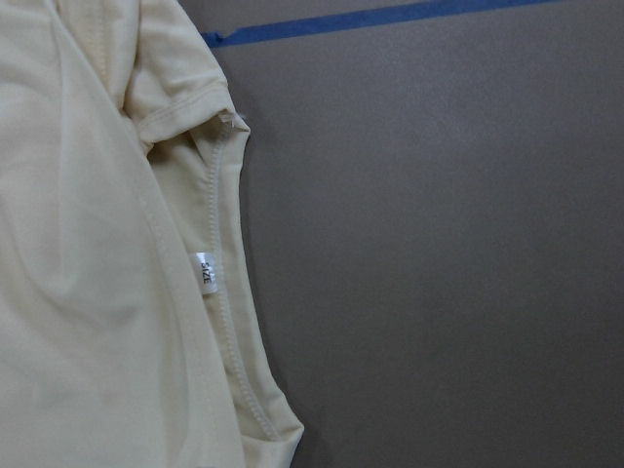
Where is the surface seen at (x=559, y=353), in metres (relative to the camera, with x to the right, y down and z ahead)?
(0.111, 0.055, 0.203)

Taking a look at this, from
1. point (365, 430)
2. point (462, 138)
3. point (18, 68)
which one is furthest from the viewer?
point (18, 68)

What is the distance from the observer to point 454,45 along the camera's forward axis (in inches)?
9.29

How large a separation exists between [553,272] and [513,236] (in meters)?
0.02

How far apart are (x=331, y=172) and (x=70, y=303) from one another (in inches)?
5.69

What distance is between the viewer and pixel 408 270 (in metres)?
0.22

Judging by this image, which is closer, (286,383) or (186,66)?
(286,383)

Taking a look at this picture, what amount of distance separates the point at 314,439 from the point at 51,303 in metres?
0.14

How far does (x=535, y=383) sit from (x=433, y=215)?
0.289ft

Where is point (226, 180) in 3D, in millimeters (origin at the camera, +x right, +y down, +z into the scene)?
(-44, -27, 232)

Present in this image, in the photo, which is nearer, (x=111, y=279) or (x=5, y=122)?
(x=111, y=279)

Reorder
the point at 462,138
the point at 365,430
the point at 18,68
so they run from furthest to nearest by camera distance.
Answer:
1. the point at 18,68
2. the point at 462,138
3. the point at 365,430

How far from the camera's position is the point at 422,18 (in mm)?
241

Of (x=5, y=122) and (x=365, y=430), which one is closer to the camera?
(x=365, y=430)

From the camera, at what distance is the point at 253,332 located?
215 mm

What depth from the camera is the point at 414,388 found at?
206 millimetres

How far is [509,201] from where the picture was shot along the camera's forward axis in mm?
218

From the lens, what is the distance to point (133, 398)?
0.21 m

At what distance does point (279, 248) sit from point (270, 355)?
5.2 centimetres

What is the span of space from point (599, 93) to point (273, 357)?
207mm

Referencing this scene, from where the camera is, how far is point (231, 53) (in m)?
0.25

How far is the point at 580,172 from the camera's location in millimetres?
217

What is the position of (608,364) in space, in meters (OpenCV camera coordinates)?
(0.132, 0.059, 0.200)
